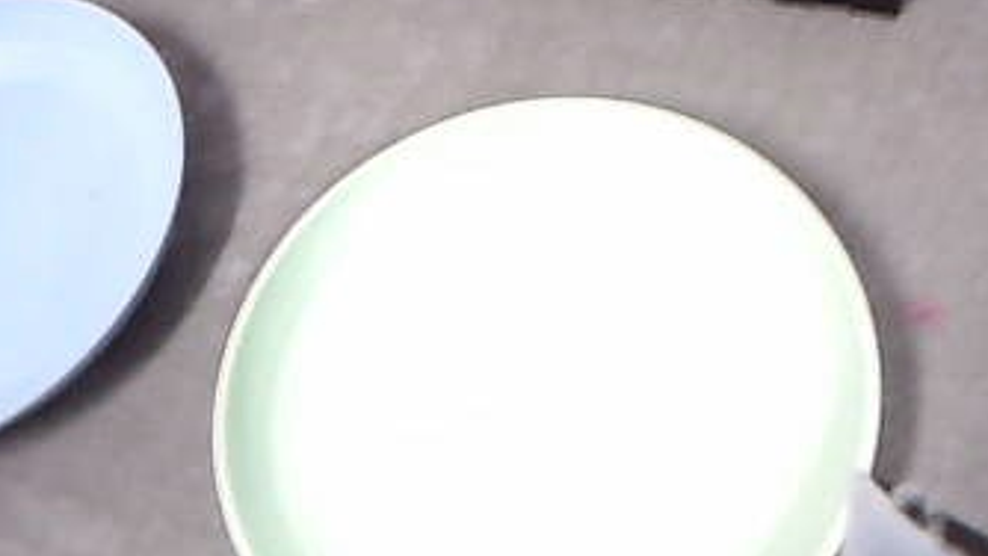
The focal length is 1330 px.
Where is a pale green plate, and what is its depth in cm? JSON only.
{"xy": [545, 418], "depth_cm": 41.8}
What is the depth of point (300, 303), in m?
0.461
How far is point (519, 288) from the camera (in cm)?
44.2
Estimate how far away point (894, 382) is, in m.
0.393
